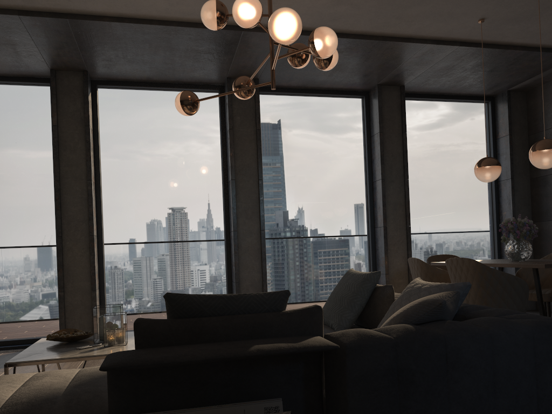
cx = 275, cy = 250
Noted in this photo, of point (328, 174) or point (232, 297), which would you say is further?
point (328, 174)

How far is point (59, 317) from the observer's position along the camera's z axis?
17.6 feet

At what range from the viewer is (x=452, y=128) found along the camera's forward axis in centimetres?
659

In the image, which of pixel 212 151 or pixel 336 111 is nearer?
pixel 212 151

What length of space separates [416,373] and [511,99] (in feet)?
19.5

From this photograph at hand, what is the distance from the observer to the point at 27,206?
5.33 meters

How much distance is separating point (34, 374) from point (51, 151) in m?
3.71

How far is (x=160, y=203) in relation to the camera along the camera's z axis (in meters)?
5.66

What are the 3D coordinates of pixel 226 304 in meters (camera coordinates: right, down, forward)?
(-0.20, 0.22, 1.97)

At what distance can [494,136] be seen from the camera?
6.70 m

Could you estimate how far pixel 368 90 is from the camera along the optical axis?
623cm

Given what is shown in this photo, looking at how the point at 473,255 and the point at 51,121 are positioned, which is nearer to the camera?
the point at 51,121

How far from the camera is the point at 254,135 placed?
567cm

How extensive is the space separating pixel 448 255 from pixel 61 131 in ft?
14.6

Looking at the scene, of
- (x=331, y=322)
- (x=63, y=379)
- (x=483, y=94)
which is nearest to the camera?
(x=63, y=379)

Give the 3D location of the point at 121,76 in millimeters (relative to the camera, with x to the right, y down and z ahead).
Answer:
(-1766, -1981, 5425)

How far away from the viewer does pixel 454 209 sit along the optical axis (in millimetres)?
6587

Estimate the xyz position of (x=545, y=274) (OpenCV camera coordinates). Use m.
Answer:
(2.69, 0.24, 4.75)

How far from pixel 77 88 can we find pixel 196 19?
176 cm

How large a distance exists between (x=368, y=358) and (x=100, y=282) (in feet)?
14.3

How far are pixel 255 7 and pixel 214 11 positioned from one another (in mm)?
415

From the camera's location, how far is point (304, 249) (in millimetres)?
6075

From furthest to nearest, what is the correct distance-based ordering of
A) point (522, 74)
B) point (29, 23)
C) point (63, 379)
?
point (522, 74) → point (29, 23) → point (63, 379)
